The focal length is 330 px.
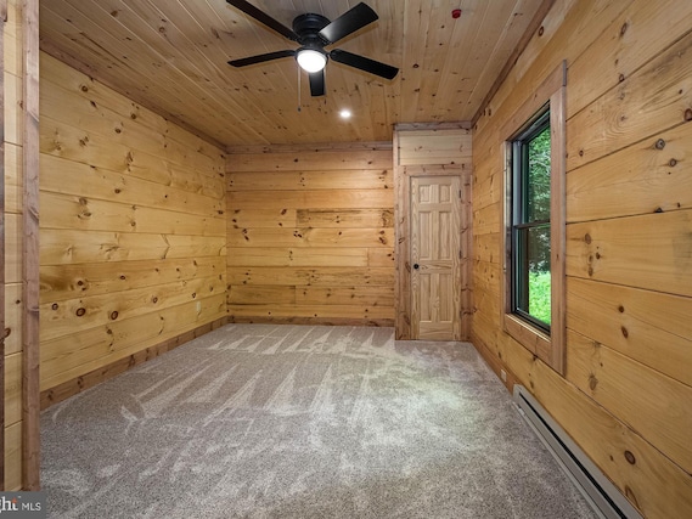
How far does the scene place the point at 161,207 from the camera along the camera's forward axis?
3.54m

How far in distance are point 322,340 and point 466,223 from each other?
2200mm

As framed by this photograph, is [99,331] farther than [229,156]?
No

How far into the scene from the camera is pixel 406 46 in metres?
2.39

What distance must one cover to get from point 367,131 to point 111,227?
302cm

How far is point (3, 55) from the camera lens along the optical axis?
1133 mm

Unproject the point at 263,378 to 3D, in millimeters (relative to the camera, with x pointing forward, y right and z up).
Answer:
(2801, -702, -1017)

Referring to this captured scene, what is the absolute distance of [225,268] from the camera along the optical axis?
16.0 feet

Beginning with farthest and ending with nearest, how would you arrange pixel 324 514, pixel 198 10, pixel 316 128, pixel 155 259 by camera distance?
pixel 316 128
pixel 155 259
pixel 198 10
pixel 324 514

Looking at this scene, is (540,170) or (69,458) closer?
(69,458)

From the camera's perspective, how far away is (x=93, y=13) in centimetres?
208

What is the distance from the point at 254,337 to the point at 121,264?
170 centimetres

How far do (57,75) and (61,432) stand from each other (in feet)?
8.13

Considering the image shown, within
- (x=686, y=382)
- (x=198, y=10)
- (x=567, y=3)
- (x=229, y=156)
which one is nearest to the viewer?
(x=686, y=382)

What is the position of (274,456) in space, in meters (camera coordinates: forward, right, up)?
(1.76, -0.38, -1.06)

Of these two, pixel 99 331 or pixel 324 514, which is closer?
pixel 324 514

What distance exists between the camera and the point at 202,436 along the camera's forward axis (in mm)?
1940

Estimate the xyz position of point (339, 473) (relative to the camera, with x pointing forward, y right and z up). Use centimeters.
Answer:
(161, -3, -106)

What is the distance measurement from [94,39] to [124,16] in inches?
16.6

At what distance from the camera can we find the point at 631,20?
1.22 meters

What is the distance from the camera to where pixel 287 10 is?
204 centimetres

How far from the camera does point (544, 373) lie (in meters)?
1.94

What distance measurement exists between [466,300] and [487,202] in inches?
48.6
